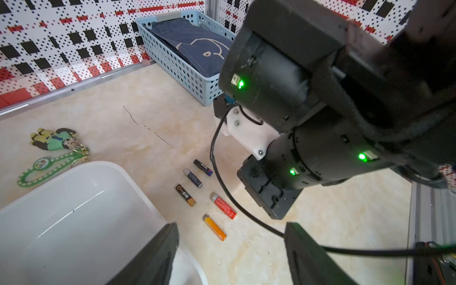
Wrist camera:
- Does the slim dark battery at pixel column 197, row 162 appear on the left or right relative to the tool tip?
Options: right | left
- left
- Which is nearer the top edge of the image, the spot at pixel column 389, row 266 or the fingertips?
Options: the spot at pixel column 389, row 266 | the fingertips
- the fingertips
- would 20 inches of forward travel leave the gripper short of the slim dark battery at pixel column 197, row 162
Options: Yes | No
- No
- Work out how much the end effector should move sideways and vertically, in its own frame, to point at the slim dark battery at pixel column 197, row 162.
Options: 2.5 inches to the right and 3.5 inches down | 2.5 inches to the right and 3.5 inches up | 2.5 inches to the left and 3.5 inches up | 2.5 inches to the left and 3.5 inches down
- 2.5 inches to the left and 3.5 inches down
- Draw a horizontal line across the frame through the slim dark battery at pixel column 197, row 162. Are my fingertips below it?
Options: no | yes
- yes
